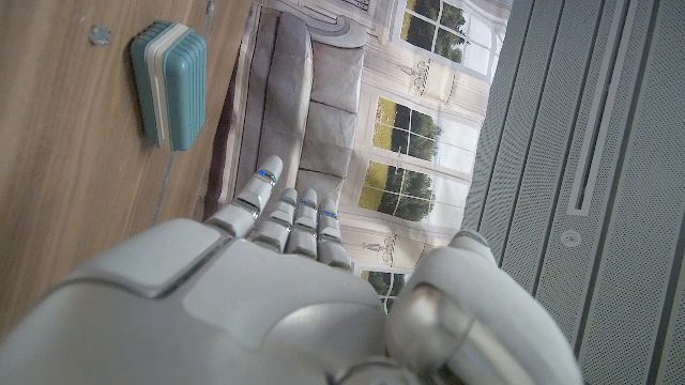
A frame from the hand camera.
the teal notebook-like case at (171, 82) vs the point at (626, 199), which is further away
Answer:
point at (626, 199)
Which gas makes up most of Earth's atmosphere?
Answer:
Nitrogen.
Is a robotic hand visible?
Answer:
Yes, a robotic hand is visible.
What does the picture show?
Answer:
A silvery robotic hand reaches over a wood-grain surface with a ridged teal case, beside a printed backdrop of a room with a sofa and windows, and a grey perforated panel.
